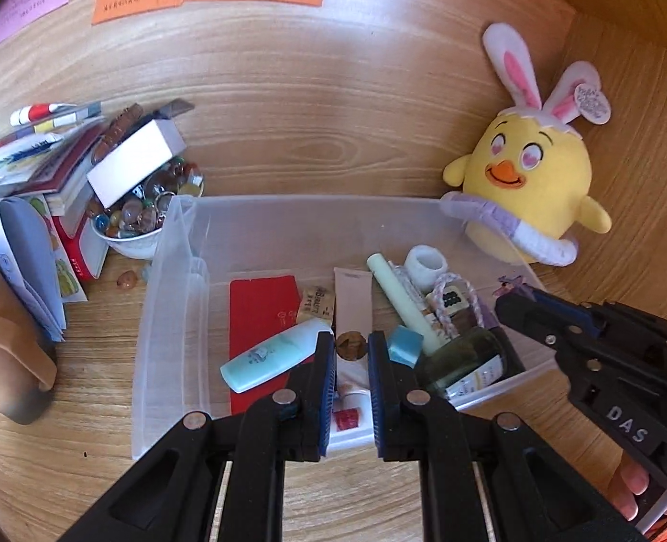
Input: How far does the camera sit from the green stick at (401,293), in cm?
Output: 23.2 cm.
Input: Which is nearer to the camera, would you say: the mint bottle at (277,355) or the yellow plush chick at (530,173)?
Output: That's the mint bottle.
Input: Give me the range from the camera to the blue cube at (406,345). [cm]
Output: The blue cube at (406,345) sits about 17.3 cm away.
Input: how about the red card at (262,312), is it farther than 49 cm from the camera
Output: No.
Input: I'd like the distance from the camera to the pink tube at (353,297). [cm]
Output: Looks like 22.8 cm.
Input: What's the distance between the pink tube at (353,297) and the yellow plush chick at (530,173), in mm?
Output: Roughly 207 mm in a straight line.
